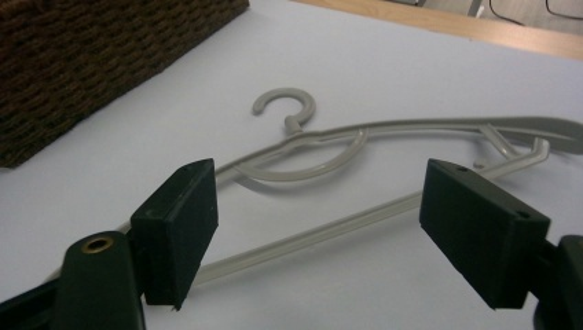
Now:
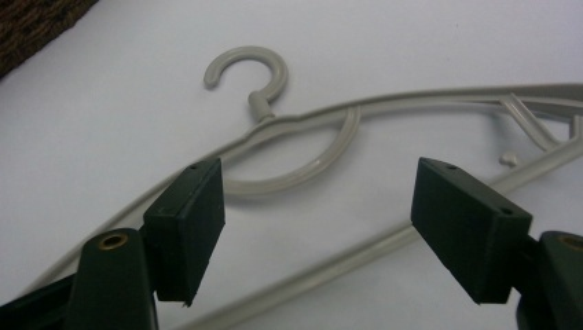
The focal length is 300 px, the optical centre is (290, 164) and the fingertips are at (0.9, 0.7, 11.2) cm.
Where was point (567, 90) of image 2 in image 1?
[532, 121]
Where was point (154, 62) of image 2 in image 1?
[217, 96]
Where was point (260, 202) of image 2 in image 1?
[286, 192]
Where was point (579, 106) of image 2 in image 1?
[540, 134]
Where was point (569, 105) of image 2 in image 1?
[533, 133]
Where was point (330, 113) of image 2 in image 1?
[345, 131]
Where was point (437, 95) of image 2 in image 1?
[428, 123]
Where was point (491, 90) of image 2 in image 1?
[472, 120]
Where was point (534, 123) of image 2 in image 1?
[504, 143]
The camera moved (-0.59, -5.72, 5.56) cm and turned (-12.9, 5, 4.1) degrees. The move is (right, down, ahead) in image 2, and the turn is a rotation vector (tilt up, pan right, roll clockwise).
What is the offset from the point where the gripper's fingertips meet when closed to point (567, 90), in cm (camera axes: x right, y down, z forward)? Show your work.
In image 1: (532, 121)
Lens distortion: small
With the camera's turn undone = (532, 121) rotated by (12.9, -5, -4.1) degrees = (499, 37)
Parallax in x = 499 − 567 = -68 px
Pixels from centre = 499 − 290 = 209 px
Depth = (focal length × move right − pixels from centre × move ahead) ÷ parallax = (300 × (-0.59) − 209 × 5.56) ÷ (-68) = (-177 − 1162.04) ÷ (-68) = -1339.04 ÷ (-68) = 19.7 cm
Right of the camera = (x − centre x) × depth ÷ focal length = (567 − 290) × 19.7 ÷ 300 = 18.2 cm
Down from the camera = (y − centre y) × depth ÷ focal length = (90 − 164) × 19.7 ÷ 300 = -4.9 cm
Offset = (right, down, depth) − fingertips = (18.2, -4.9, 19.7) − (0.9, 0.7, 11.2) = (17.3, -5.6, 8.5) cm
Would the fingertips close on that exact spot? no
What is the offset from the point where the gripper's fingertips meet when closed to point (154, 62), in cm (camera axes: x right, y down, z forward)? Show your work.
In image 1: (217, 96)
Lens distortion: small
With the camera's turn undone = (217, 96) rotated by (12.9, -5, -4.1) degrees = (173, 24)
Parallax in y = 24 − 62 = -38 px
Pixels from centre = 24 − 164 = -140 px
Depth = (focal length × move down − pixels from centre × move ahead) ÷ parallax = (300 × (-5.72) − (-140) × 5.56) ÷ (-38) = (-1716 − (-778.4)) ÷ (-38) = -937.6 ÷ (-38) = 24.7 cm
Right of the camera ≈ -11.4 cm
Down from the camera ≈ -8.5 cm
Offset = (right, down, depth) − fingertips = (-11.4, -8.5, 24.7) − (0.9, 0.7, 11.2) = (-12.3, -9.2, 13.5) cm
Would the fingertips close on that exact spot? no
